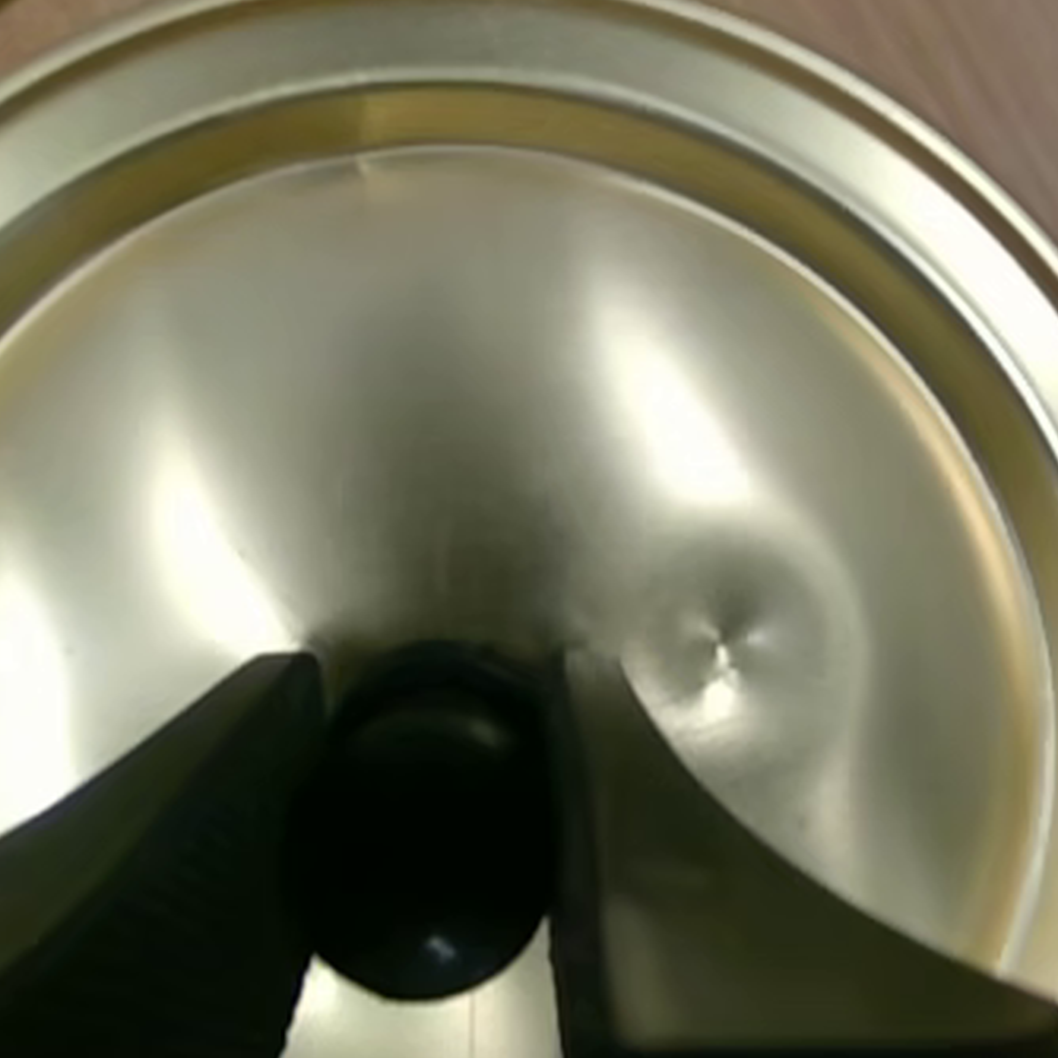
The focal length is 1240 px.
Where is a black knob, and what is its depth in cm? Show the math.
Position in the image: (429, 879)
Edge pixels: (427, 647), (427, 999)
Apparent span = 999 − 647 = 352 px
Real span ≈ 3.3 cm
Depth = focal length × real span ÷ apparent span = 1240 × 3.3 ÷ 352 = 11.6 cm
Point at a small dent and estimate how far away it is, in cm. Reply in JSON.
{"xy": [720, 647], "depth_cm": 14.7}
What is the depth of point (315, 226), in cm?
14.6
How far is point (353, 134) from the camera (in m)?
0.14
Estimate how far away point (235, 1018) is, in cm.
9.8
